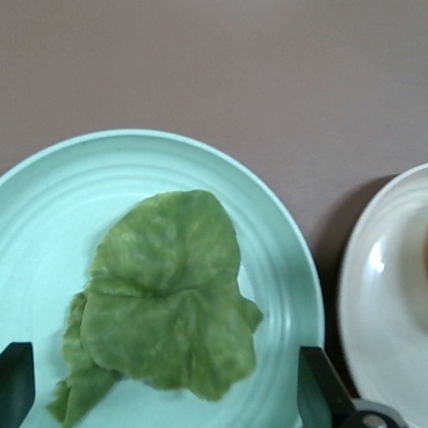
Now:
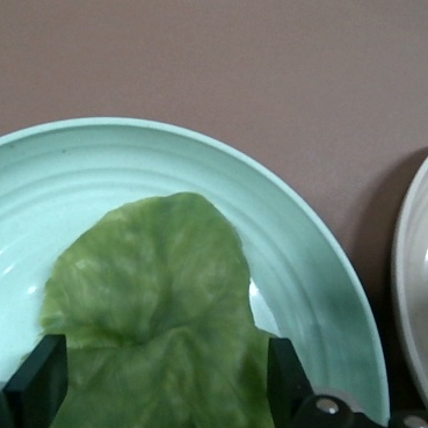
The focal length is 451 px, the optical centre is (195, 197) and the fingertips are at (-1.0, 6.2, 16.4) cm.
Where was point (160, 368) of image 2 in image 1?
[173, 315]
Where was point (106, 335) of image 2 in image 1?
[135, 287]
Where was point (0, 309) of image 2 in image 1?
[61, 259]
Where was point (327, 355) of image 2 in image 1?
[286, 318]
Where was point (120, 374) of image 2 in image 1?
[146, 315]
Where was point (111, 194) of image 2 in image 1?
[147, 184]
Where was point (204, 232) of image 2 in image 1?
[213, 224]
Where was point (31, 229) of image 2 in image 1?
[87, 203]
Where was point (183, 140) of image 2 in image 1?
[206, 154]
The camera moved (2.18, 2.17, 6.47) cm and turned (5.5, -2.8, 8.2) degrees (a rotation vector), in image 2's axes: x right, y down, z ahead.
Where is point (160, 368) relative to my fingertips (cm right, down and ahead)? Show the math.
Same point in image 1: (173, 315)
Lens distortion: small
With the camera's turn undone = (173, 315) rotated by (-5.5, 2.8, -8.2) degrees = (215, 363)
Parallax in x = 215 - 160 = 55 px
Pixels from centre = 215 - 195 = 20 px
Depth = (focal length × move right - pixels from centre × move ahead) / parallax = (451 × 2.18 - 20 × 6.47) / 55 = (983.18 - 129.4) / 55 = 853.78 / 55 = 15.5 cm
Right of the camera = (x - centre x) × depth / focal length = (160 - 195) × 15.5 / 451 = -1.2 cm
Down from the camera = (y - centre y) × depth / focal length = (368 - 197) × 15.5 / 451 = 5.9 cm
From the fingertips = (right, down, depth) - fingertips = (-1.2, 5.9, 15.5) - (-1.0, 6.2, 16.4) = (-0.2, -0.3, -0.9) cm
Would closing now pinch that exact spot? yes
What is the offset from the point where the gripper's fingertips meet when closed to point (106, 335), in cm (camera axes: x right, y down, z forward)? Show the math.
Same point in image 1: (135, 287)
Lens distortion: small
With the camera's turn undone = (135, 287) rotated by (-5.5, 2.8, -8.2) degrees = (173, 339)
Parallax in x = 173 - 106 = 67 px
Pixels from centre = 173 - 195 = -22 px
Depth = (focal length × move right - pixels from centre × move ahead) / parallax = (451 × 2.18 - (-22) × 6.47) / 67 = (983.18 - (-142.34)) / 67 = 1125.52 / 67 = 16.8 cm
Right of the camera = (x - centre x) × depth / focal length = (106 - 195) × 16.8 / 451 = -3.3 cm
Down from the camera = (y - centre y) × depth / focal length = (335 - 197) × 16.8 / 451 = 5.1 cm
From the fingertips = (right, down, depth) - fingertips = (-3.3, 5.1, 16.8) - (-1.0, 6.2, 16.4) = (-2.3, -1.1, 0.4) cm
Would closing now pinch that exact spot? maybe
